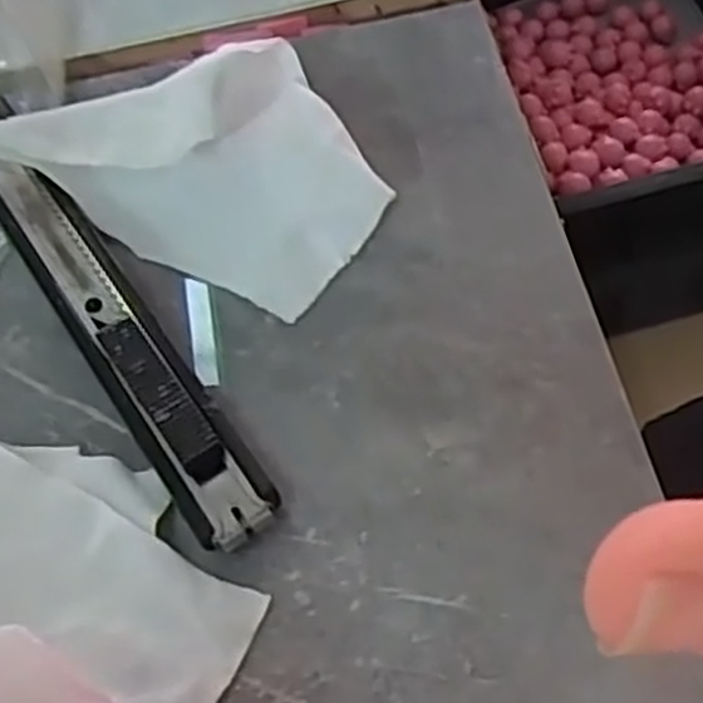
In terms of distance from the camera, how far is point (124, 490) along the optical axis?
0.578ft

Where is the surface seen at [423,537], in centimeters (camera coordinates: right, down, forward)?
(1.3, 3.2, 17.1)

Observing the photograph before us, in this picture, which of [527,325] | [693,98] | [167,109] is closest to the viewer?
[527,325]

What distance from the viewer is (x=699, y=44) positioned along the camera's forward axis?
3.536 feet

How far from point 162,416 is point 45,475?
0.02 metres

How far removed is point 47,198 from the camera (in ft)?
0.69

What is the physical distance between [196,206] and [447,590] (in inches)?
3.72

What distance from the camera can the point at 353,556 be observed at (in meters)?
0.17

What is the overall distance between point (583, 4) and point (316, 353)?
1067 millimetres

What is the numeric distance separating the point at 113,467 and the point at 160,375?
0.059 ft

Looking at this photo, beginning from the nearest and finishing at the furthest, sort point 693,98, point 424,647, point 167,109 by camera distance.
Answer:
point 424,647
point 167,109
point 693,98

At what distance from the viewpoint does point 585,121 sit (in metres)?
1.02

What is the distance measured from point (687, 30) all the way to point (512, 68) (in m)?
0.22

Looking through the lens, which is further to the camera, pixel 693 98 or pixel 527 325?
pixel 693 98

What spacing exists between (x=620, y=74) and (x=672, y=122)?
87mm

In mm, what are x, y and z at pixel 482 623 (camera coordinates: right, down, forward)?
(22, 45, 162)

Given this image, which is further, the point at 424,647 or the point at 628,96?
the point at 628,96

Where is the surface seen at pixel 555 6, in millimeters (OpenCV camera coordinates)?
(239, -405, 1138)

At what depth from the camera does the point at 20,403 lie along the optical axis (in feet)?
0.64

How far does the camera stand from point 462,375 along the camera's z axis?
18.6 cm

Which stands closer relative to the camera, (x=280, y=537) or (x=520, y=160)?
(x=280, y=537)

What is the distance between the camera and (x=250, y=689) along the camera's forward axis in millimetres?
161

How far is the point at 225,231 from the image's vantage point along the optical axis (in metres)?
0.20
